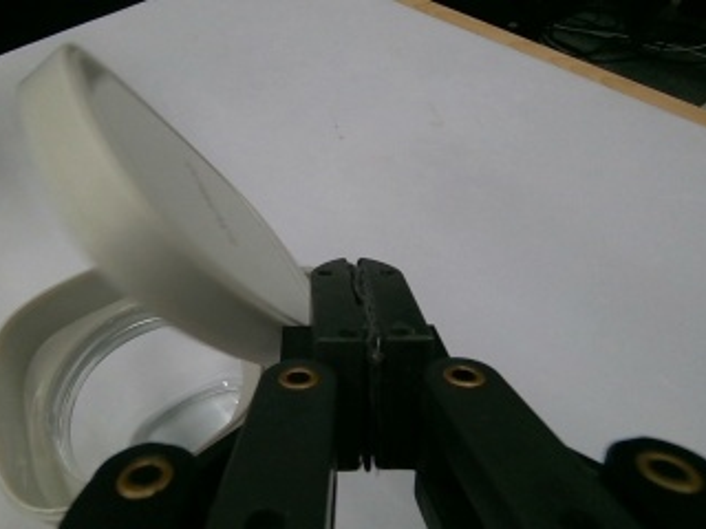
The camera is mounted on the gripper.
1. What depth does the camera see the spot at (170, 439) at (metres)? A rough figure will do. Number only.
0.21
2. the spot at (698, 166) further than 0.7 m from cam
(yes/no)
no
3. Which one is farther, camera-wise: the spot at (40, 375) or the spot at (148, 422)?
spot at (148, 422)
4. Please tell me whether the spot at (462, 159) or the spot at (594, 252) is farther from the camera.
spot at (462, 159)
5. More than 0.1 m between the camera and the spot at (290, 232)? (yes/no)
yes
